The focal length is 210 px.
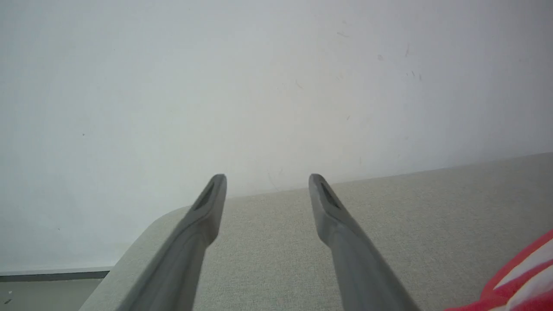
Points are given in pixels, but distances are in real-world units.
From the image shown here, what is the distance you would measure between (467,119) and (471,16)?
0.251m

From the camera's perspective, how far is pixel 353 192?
43.8 cm

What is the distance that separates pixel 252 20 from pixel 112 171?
1.990 ft

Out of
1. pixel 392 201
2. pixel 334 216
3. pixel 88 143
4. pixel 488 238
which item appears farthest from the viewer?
pixel 88 143

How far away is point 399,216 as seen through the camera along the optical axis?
33.3cm

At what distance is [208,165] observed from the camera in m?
0.637

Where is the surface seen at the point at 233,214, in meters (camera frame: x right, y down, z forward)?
(-0.086, 0.128, 0.441)

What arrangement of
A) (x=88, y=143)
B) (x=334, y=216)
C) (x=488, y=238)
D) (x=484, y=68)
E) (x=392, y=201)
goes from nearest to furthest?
(x=334, y=216) < (x=488, y=238) < (x=392, y=201) < (x=484, y=68) < (x=88, y=143)

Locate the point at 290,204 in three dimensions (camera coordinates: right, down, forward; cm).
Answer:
(3.0, 10.6, 43.4)

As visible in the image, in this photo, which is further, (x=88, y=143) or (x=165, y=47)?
(x=88, y=143)

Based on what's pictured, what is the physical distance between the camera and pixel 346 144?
1.957 feet

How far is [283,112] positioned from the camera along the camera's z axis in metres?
0.571

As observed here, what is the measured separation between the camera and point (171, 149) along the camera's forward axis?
0.622 metres

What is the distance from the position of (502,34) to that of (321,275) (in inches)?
27.21

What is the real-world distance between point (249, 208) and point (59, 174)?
26.67 inches

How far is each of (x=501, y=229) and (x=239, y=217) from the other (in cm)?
40.2

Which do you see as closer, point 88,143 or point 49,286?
point 88,143

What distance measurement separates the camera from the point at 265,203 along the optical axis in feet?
1.505

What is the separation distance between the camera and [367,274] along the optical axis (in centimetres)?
5.3

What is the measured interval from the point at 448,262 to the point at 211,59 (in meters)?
0.584

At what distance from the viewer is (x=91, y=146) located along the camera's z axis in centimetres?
62.6

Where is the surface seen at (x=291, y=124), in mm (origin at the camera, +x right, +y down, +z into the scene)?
(44, -73, 582)
